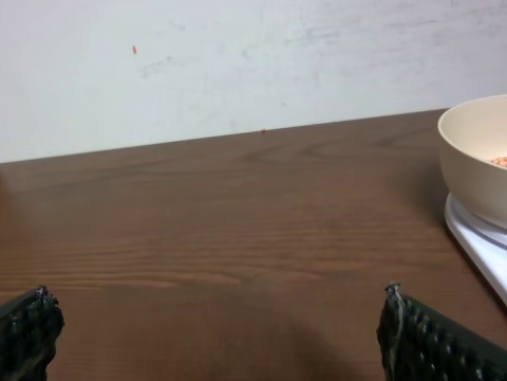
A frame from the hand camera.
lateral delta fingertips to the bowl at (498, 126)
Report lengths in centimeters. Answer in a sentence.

Taken left-right from the claw, the bowl is located 26.7 cm to the right.

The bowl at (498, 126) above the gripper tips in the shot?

Yes.

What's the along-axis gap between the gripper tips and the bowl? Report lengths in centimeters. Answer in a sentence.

Projected onto the approach axis, the distance from the fingertips to the bowl comes to 25.3 cm.

